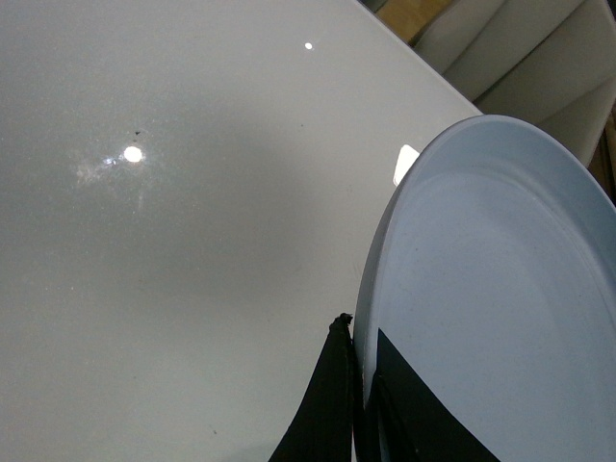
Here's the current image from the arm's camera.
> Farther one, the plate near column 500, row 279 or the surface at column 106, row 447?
surface at column 106, row 447
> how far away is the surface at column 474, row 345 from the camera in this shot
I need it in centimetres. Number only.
13.9
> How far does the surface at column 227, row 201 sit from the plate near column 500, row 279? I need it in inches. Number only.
9.9
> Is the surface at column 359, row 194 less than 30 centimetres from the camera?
No
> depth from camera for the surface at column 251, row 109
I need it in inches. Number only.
15.8
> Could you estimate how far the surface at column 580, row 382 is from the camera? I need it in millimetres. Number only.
173
